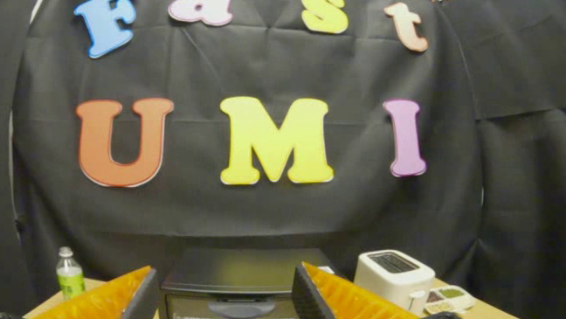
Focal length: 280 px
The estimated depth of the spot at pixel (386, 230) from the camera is 872 mm.
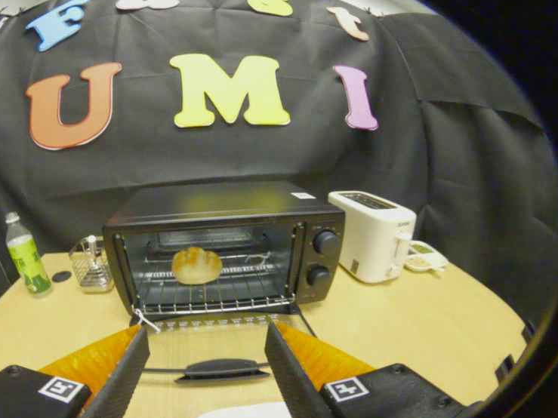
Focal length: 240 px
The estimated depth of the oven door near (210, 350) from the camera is 262 mm.
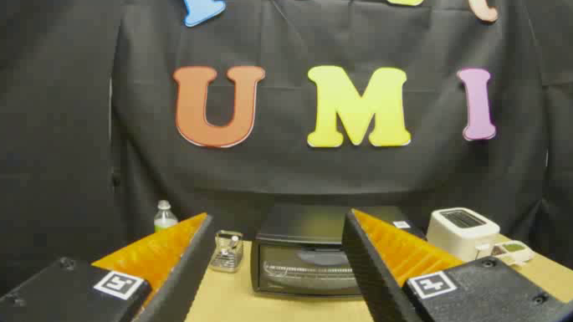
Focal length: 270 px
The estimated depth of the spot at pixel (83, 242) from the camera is 632 mm.
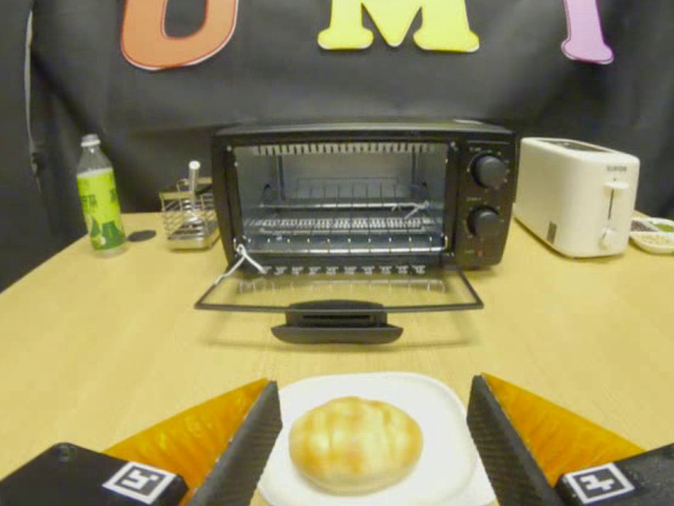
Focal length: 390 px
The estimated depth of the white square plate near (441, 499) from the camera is 172 mm.
